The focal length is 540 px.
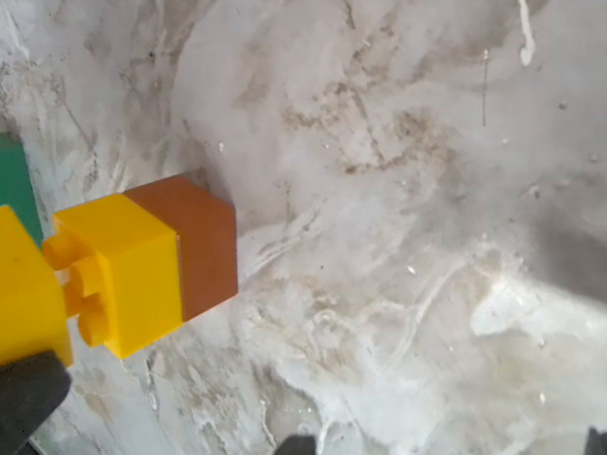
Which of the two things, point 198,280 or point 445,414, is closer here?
point 445,414

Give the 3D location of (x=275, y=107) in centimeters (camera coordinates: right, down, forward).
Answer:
(-0.6, -3.1, 15.2)

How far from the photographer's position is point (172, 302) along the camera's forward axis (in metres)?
0.181

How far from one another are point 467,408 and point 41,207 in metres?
0.256

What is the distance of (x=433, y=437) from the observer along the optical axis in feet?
0.478

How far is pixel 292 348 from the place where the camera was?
18.4cm

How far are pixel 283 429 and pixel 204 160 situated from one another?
0.299 feet

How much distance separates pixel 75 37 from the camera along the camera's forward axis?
230 millimetres

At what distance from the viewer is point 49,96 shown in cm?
26.6

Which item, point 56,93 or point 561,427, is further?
point 56,93

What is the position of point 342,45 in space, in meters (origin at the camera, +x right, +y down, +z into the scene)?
(0.009, -0.040, 0.125)

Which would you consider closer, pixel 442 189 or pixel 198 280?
pixel 442 189

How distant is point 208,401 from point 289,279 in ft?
0.297

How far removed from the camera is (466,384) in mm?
130

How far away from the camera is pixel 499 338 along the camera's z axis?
0.385 feet

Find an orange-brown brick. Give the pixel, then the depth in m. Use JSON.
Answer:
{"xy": [194, 245], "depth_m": 0.178}

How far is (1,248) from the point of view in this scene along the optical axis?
159 millimetres

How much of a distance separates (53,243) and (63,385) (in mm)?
35
